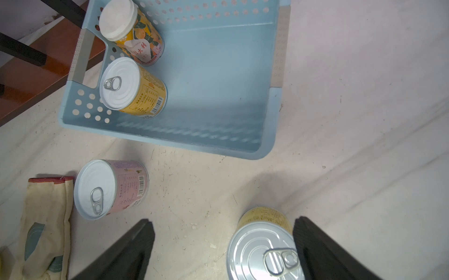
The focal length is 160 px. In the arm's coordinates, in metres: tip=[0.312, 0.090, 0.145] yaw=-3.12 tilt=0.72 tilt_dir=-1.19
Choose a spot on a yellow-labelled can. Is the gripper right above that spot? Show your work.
Yellow-labelled can: pixel (264, 244)
Where the gripper would land: (250, 196)
Error right in the picture: about 0.020 m
Error up in the picture: about -0.033 m
Picture right, in the arm's axes = (cos(yaw), sin(yaw)) = (cos(-3.12), sin(-3.12)) = (-1.000, -0.022)
Picture up, in the arm's axes = (-sin(yaw), cos(yaw)) = (0.022, -1.000)
Move = error right * picture right + error up * picture up = 0.020 * (-1.000, -0.022) + (-0.033) * (0.022, -1.000) = (-0.021, 0.033) m
Target = tip + move = (0.312, 0.090) + (-0.021, 0.033) = (0.291, 0.123) m
Length of the move = sqrt((-0.021)^2 + 0.033^2) = 0.039 m
Lined up (within 0.02 m)? 0.039 >= 0.02, so no
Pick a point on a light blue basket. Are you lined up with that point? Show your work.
Light blue basket: pixel (213, 84)
Where the gripper would land: (250, 196)
Error right in the picture: about -0.055 m
Error up in the picture: about 0.161 m
Picture right, in the arm's axes = (cos(yaw), sin(yaw)) = (cos(-3.12), sin(-3.12)) = (-1.000, -0.022)
Picture up, in the arm's axes = (-sin(yaw), cos(yaw)) = (0.022, -1.000)
Move = error right * picture right + error up * picture up = -0.055 * (-1.000, -0.022) + 0.161 * (0.022, -1.000) = (0.059, -0.160) m
Target = tip + move = (0.312, 0.090) + (0.059, -0.160) = (0.371, -0.070) m
Length of the move = sqrt(0.059^2 + (-0.160)^2) = 0.171 m
Lined up (within 0.02 m)? 0.171 >= 0.02, so no
